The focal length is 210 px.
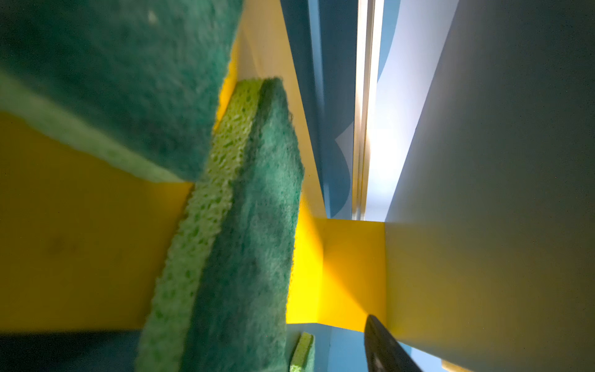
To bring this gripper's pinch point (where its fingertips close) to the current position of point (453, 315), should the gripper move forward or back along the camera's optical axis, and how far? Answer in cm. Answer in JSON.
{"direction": "forward", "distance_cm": 3.7}

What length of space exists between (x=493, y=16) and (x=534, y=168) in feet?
0.282

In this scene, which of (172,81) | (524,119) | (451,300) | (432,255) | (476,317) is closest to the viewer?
(172,81)

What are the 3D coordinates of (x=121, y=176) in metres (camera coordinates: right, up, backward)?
(-0.045, 0.008, -0.055)

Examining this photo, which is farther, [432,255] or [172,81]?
[432,255]

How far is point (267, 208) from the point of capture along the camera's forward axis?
9.2cm

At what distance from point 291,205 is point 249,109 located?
0.052 meters

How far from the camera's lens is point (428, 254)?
18.2 centimetres

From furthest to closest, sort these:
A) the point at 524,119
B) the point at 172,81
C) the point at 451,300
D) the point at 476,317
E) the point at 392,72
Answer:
1. the point at 392,72
2. the point at 451,300
3. the point at 476,317
4. the point at 524,119
5. the point at 172,81

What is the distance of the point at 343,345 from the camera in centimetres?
85.9

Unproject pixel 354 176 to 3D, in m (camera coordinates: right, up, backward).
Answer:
(0.118, 0.054, -0.404)

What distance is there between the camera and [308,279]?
0.959 ft

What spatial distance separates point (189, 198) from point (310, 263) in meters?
0.244

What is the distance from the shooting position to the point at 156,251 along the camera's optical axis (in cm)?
6.7

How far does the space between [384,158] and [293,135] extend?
0.372 metres

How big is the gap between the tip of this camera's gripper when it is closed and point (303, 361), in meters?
0.212

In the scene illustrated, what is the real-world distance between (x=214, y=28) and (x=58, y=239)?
0.203 feet

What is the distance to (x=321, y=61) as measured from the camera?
330 mm

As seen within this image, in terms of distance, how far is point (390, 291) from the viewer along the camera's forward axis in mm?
344

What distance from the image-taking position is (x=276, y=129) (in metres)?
0.097

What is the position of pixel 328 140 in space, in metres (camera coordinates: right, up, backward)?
(0.073, 0.124, -0.424)

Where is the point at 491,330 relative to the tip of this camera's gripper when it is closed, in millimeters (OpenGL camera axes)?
(92, -2, -1)

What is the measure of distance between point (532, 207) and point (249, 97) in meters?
0.120

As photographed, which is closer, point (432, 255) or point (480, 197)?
point (480, 197)

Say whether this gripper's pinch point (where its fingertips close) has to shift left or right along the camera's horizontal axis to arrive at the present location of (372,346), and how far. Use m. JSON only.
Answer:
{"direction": "right", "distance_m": 0.032}

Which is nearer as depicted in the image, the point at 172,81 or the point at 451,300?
the point at 172,81

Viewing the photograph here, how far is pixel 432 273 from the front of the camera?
0.170 m
